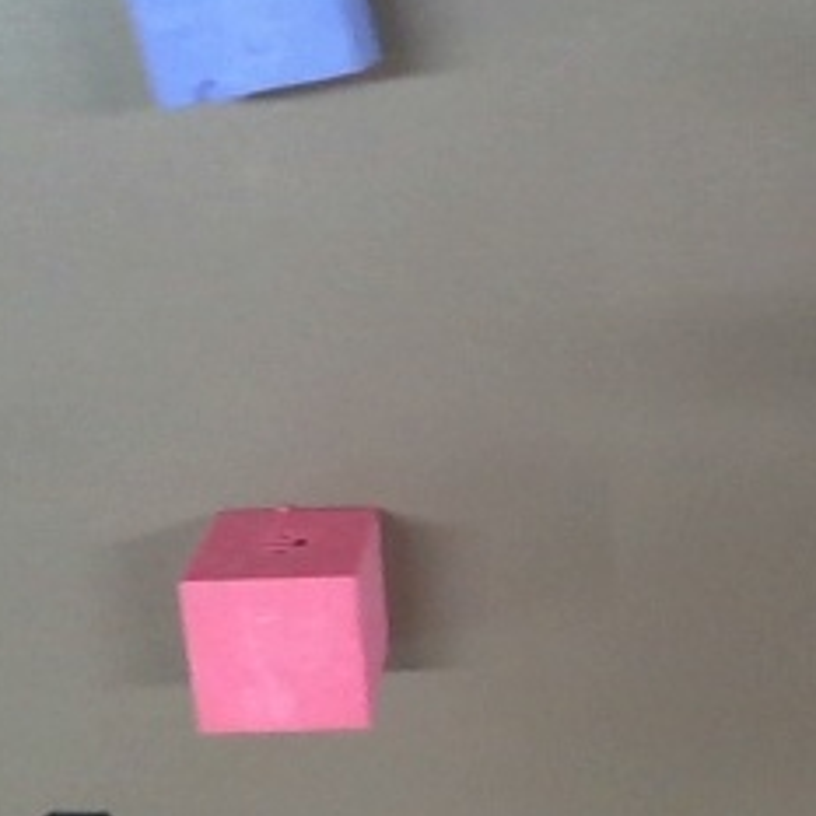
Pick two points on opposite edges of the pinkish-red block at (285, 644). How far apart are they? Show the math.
Physical size: about 8.1 cm
Endpoints: (285, 509), (285, 733)
Apparent size = 733 - 509 = 224 px
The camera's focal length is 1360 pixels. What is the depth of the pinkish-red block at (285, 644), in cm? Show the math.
Distance from the camera = focal length * physical size / apparent size = 1360 * 8.1 / 224 = 49.2 cm
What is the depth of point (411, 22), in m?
0.46
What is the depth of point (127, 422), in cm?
50.1
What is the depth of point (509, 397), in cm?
50.3
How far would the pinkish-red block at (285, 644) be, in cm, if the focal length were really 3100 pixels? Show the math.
Distance from the camera = focal length * physical size / apparent size = 3100 * 8.1 / 224 = 112.1 cm
